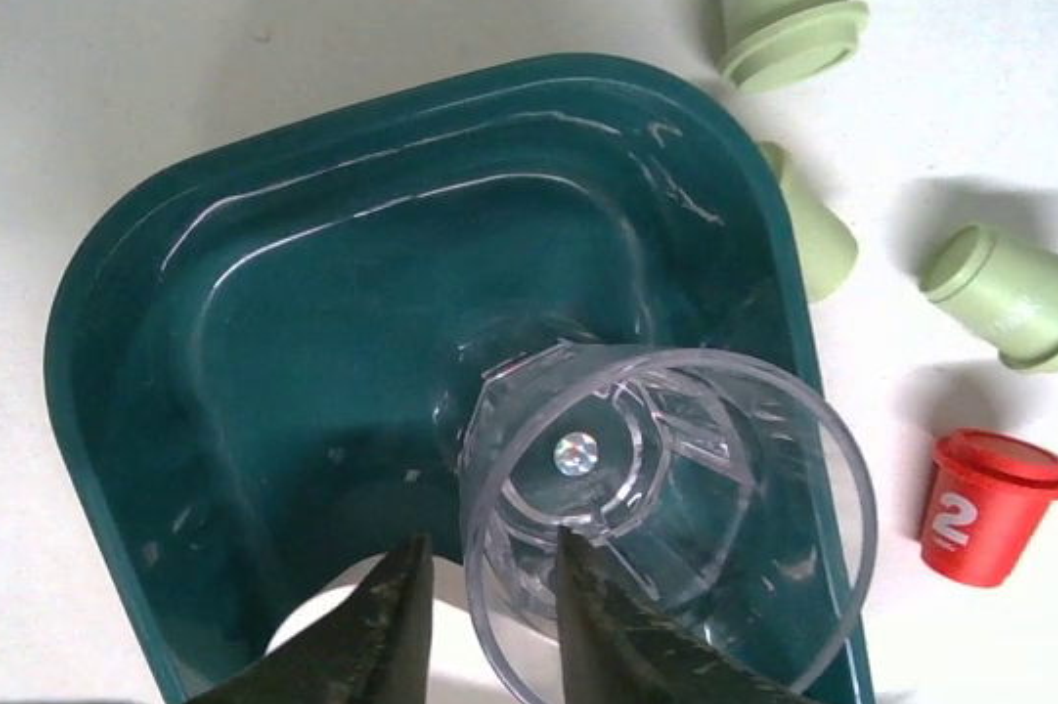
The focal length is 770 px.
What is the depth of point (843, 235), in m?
0.204
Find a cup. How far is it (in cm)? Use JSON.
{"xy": [998, 484], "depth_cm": 21.1}
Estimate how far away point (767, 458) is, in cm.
18.1
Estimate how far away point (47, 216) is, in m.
0.206
